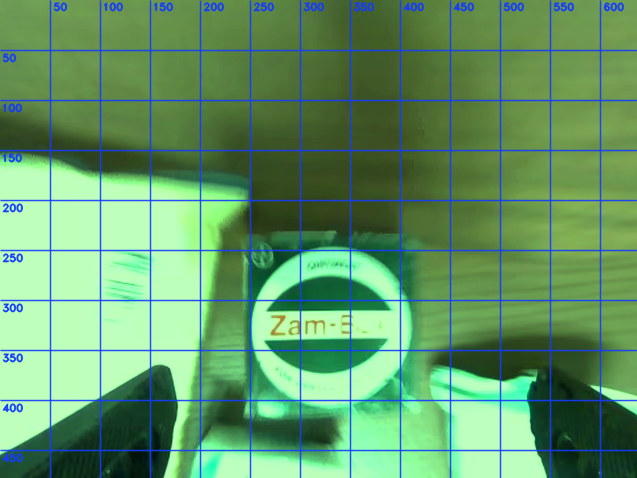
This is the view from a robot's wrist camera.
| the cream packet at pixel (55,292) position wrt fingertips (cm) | 8.4 to the left, then 0.5 up, then 3.2 forward |
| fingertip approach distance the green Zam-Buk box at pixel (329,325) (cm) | 4.6 |
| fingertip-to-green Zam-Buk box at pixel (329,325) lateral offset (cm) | 0.6 to the left |
